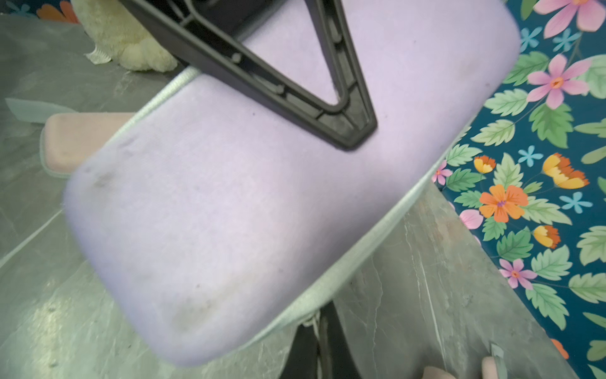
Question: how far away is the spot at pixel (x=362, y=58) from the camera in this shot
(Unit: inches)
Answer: The spot at pixel (x=362, y=58) sits about 3 inches away.

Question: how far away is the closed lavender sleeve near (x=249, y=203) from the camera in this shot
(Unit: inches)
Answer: The closed lavender sleeve near (x=249, y=203) sits about 3 inches away.

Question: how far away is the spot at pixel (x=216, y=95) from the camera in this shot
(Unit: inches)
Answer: The spot at pixel (x=216, y=95) sits about 3 inches away.

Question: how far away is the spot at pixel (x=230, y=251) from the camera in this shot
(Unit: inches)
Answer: The spot at pixel (x=230, y=251) sits about 3 inches away.

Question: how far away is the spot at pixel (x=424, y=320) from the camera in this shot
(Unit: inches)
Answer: The spot at pixel (x=424, y=320) sits about 12 inches away.

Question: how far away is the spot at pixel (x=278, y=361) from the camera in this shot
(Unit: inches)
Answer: The spot at pixel (x=278, y=361) sits about 9 inches away.

